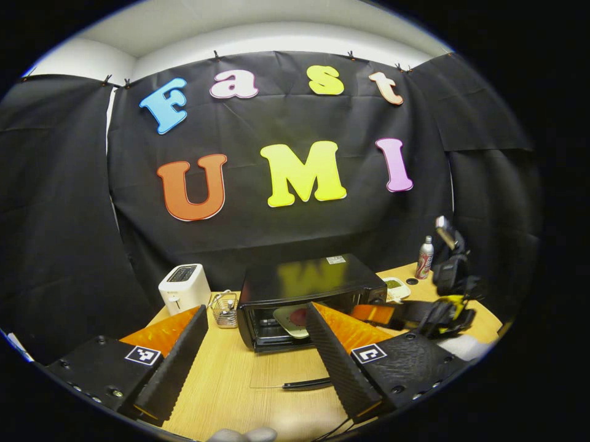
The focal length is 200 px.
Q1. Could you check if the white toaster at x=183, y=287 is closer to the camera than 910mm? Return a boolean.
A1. True

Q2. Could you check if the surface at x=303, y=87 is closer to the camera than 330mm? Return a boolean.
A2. False

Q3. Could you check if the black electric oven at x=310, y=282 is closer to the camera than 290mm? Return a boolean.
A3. False

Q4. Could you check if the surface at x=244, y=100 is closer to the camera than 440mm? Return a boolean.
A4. False

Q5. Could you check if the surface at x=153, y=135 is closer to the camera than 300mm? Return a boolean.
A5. False

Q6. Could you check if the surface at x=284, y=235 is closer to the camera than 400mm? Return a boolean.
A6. False

